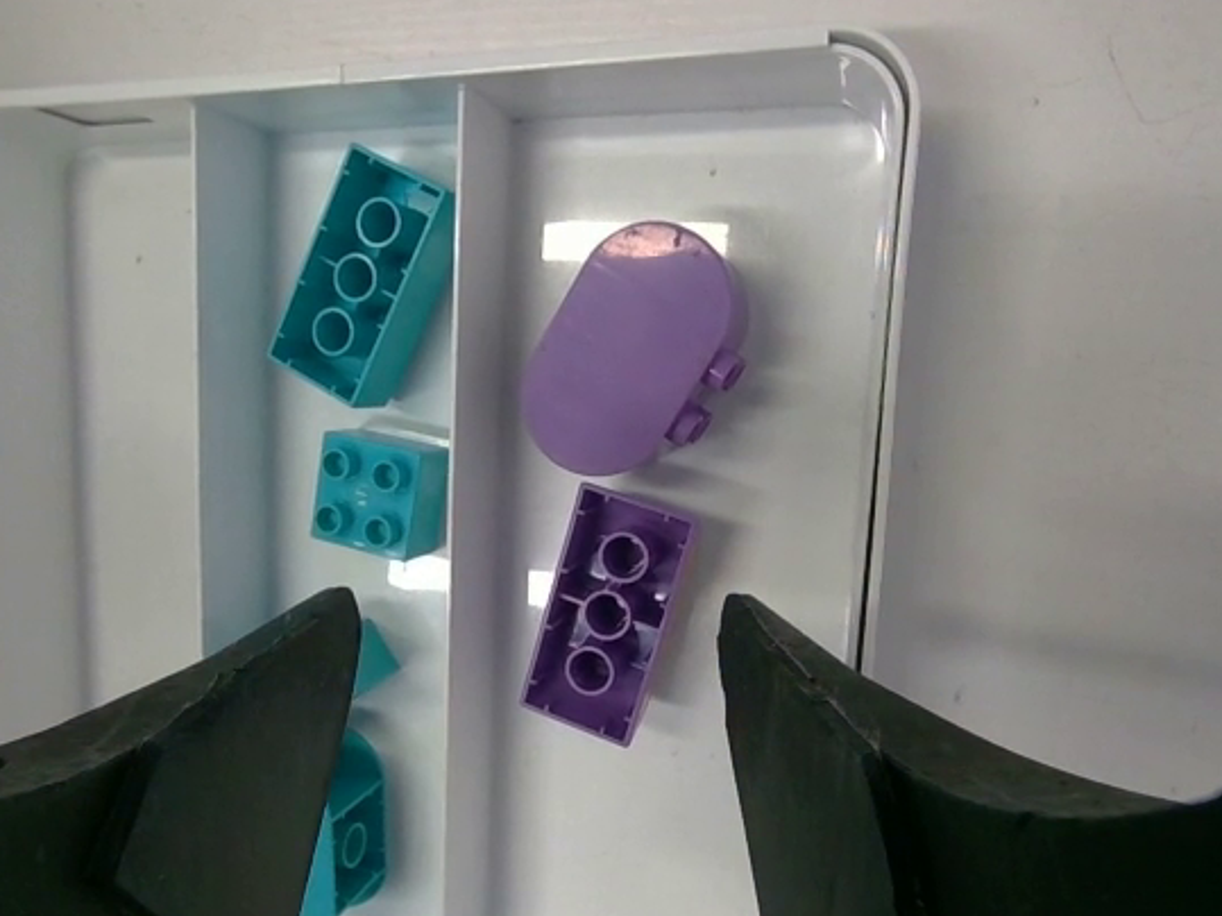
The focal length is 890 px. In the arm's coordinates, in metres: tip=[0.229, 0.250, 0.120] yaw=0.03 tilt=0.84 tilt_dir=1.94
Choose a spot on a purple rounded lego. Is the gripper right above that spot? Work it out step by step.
Purple rounded lego: pixel (631, 357)
Where the gripper would land: (663, 546)
Error right in the image ~ -0.005 m
Error up in the image ~ 0.047 m
Image right, in the arm's axes = (cos(yaw), sin(yaw)) = (cos(0.03), sin(0.03)) = (1.000, 0.030)
Image up, in the arm's axes = (-sin(yaw), cos(yaw)) = (-0.030, 1.000)
Move = error right * image right + error up * image up = -0.005 * (1.000, 0.030) + 0.047 * (-0.030, 1.000) = (-0.006, 0.047) m
Target = tip + move = (0.229, 0.250) + (-0.006, 0.047) = (0.223, 0.297) m
Length of the move = sqrt((-0.006)**2 + 0.047**2) = 0.047 m
Lined up (within 0.02 m)? 0.047 >= 0.02, so no
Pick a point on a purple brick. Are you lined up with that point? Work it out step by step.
Purple brick: pixel (626, 545)
Where the gripper would land: (663, 546)
Error right in the image ~ -0.011 m
Error up in the image ~ 0.000 m
Image right, in the arm's axes = (cos(yaw), sin(yaw)) = (cos(0.03), sin(0.03)) = (1.000, 0.030)
Image up, in the arm's axes = (-sin(yaw), cos(yaw)) = (-0.030, 1.000)
Move = error right * image right + error up * image up = -0.011 * (1.000, 0.030) + 0.000 * (-0.030, 1.000) = (-0.011, 0.000) m
Target = tip + move = (0.229, 0.250) + (-0.011, 0.000) = (0.218, 0.250) m
Length of the move = sqrt((-0.011)**2 + 0.000**2) = 0.011 m
Lined up (within 0.02 m)? 0.011 < 0.02, so yes
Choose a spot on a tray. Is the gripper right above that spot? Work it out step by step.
Tray: pixel (565, 905)
Where the gripper would land: (663, 546)
Error right in the image ~ -0.034 m
Error up in the image ~ -0.115 m
Image right, in the arm's axes = (cos(yaw), sin(yaw)) = (cos(0.03), sin(0.03)) = (1.000, 0.030)
Image up, in the arm's axes = (-sin(yaw), cos(yaw)) = (-0.030, 1.000)
Move = error right * image right + error up * image up = -0.034 * (1.000, 0.030) + (-0.115) * (-0.030, 1.000) = (-0.031, -0.116) m
Target = tip + move = (0.229, 0.250) + (-0.031, -0.116) = (0.198, 0.134) m
Length of the move = sqrt((-0.031)**2 + (-0.116)**2) = 0.120 m
Lined up (within 0.02 m)? 0.120 >= 0.02, so no
